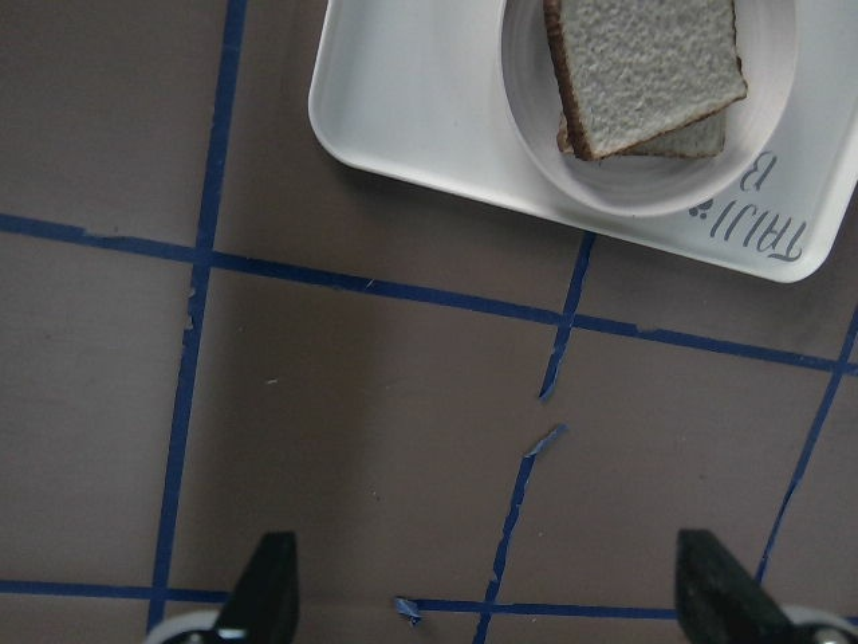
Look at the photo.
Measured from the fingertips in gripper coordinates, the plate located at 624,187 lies 4in to the right, 5in up and 10in forward.
